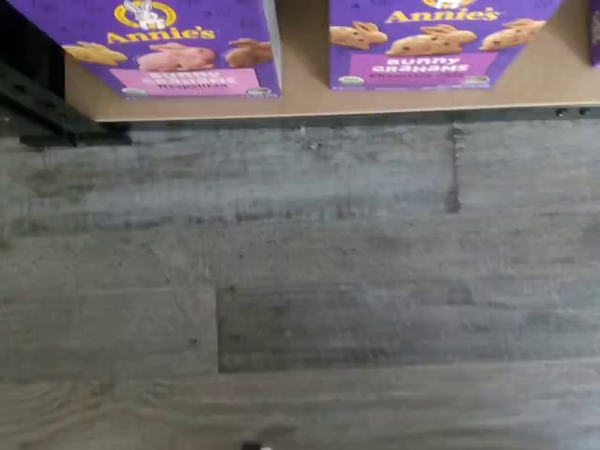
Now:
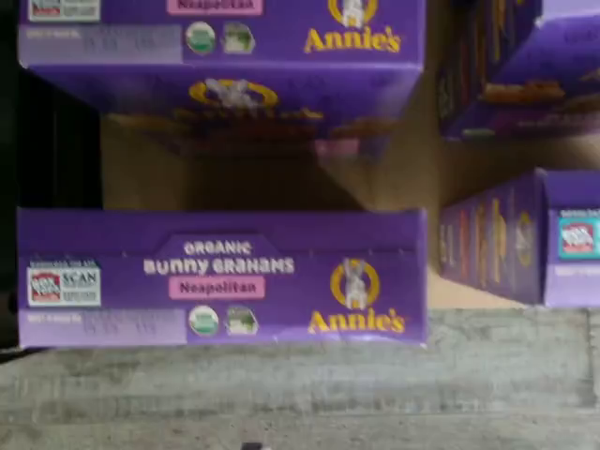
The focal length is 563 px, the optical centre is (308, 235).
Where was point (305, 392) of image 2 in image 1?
[230, 206]
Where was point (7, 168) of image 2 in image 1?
out of view
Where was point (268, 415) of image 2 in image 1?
[201, 226]
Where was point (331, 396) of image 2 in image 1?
[251, 209]
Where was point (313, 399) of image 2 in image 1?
[237, 212]
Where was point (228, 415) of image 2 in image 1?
[168, 226]
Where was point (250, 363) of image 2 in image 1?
[186, 184]
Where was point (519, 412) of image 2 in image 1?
[399, 218]
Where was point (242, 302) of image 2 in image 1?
out of view
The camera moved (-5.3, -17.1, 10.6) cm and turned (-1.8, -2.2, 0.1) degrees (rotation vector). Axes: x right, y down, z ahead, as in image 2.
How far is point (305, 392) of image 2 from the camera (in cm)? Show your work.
In image 1: (230, 206)
Lens distortion: small
Without the rotation = (230, 206) rotated by (1.8, 2.2, -0.1) degrees = (252, 189)
Parallax in y = 189 - 392 = -203 px
Pixels from centre = 189 - 235 = -46 px
Depth = (focal length * move down - pixels from centre * move ahead) / parallax = (563 * (-17.1) - (-46) * 10.6) / (-203) = (-9627.3 - (-487.6)) / (-203) = -9139.7 / (-203) = 45.0 cm
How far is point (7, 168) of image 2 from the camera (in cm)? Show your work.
In image 1: out of view, so can't triangulate
Depth by eye ≈ 32.7 cm
